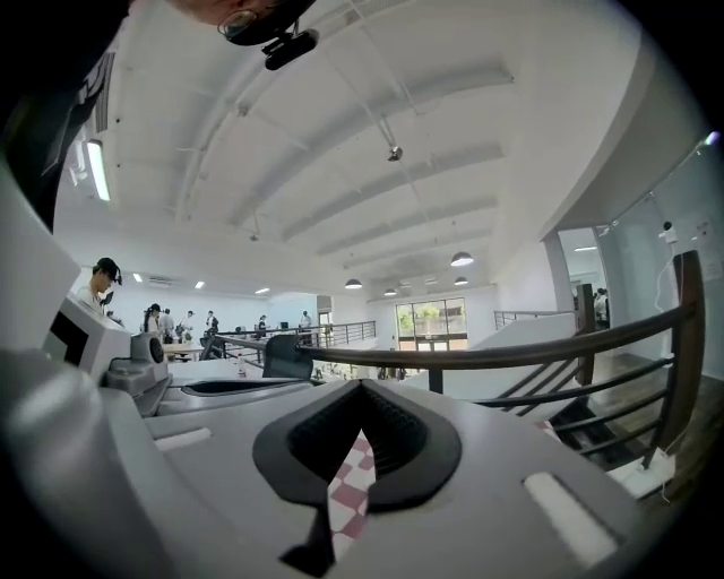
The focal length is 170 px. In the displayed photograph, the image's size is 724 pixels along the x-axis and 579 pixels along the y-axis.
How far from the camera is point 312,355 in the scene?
3.205 ft

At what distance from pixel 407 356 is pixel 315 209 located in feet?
12.666

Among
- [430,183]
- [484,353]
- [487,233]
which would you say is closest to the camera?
[484,353]

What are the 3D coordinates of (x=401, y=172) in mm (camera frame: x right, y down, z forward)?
(683, -2203, 2751)

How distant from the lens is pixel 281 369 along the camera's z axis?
945mm

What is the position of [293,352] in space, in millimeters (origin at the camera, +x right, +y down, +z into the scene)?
(-411, 354, 929)

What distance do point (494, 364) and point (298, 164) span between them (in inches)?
133.07

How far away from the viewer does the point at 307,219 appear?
3.983 meters

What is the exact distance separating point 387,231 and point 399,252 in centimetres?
112.7

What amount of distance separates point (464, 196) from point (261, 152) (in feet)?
12.957

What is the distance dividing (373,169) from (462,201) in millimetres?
2200

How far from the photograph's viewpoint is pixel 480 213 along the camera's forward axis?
3483mm

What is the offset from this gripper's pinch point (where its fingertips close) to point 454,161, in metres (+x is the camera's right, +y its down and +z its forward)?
(1.575, -2.328, 2.243)

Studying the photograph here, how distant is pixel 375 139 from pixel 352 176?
849mm

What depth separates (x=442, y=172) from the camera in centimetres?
259.0

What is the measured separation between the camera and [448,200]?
3351mm

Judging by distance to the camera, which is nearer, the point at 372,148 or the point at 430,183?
the point at 372,148

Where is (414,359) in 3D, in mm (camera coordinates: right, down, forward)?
(220, 294, 702)

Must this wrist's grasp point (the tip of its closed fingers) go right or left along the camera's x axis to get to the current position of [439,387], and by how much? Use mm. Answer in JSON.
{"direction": "right", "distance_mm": 331}

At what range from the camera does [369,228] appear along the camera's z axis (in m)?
4.562

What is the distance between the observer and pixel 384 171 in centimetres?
273.0

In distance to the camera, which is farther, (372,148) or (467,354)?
(372,148)

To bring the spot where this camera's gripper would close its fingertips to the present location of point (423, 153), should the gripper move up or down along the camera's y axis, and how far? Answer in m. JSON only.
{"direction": "up", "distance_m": 2.348}

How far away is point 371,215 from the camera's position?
3.986 metres

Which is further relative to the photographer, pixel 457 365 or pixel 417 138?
pixel 417 138

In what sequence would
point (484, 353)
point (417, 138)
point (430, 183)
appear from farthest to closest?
point (430, 183)
point (417, 138)
point (484, 353)

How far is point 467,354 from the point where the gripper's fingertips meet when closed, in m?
0.677
